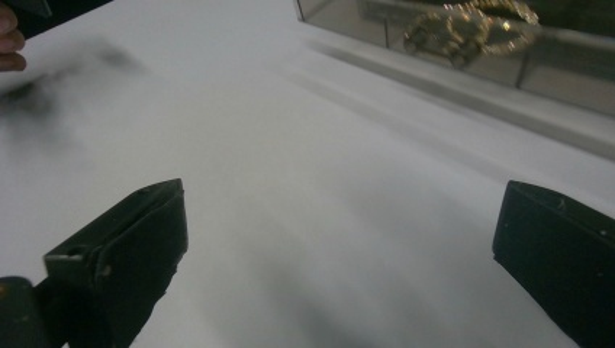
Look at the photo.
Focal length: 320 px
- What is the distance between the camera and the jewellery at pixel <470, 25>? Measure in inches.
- About 5.4 inches from the camera.
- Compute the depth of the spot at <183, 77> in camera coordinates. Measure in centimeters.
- The spot at <183, 77> sits about 27.7 centimeters away.
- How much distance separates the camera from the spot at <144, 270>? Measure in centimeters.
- Approximately 6.7 centimeters.
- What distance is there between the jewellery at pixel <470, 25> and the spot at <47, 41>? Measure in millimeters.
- It's about 509 millimeters.
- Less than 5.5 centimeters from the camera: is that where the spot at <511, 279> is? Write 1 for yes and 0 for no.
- 0
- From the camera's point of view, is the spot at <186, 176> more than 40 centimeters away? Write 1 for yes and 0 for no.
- 0
